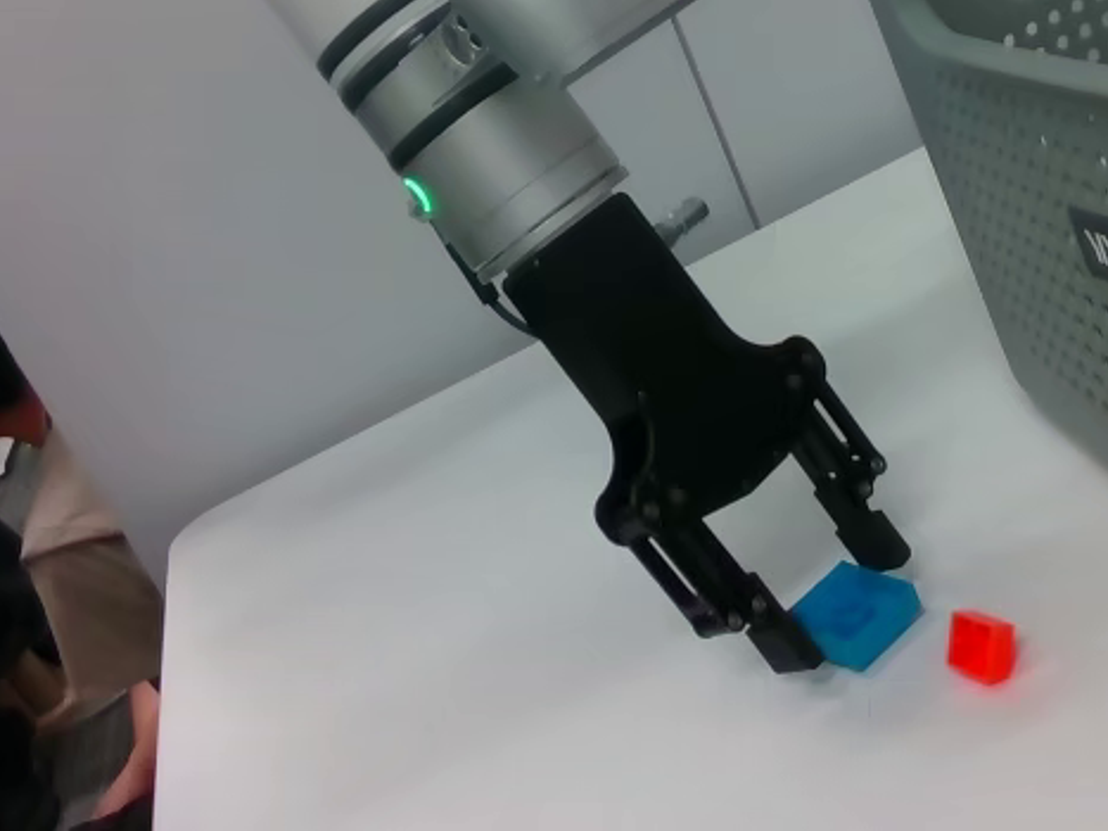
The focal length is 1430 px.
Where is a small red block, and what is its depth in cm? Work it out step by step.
Pixel: (983, 642)
Edge pixels: (950, 643), (1015, 654)
Span in pixels = sqrt((1015 - 950)^2 + (654 - 643)^2) = 66 px
Actual span ≈ 1.9 cm
Depth = focal length * actual span / span in pixels = 1430 * 1.9 / 66 = 41.2 cm
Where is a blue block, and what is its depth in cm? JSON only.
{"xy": [855, 611], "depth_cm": 45.3}
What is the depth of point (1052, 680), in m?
0.411
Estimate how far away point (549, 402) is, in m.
0.723
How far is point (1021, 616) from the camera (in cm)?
44.0
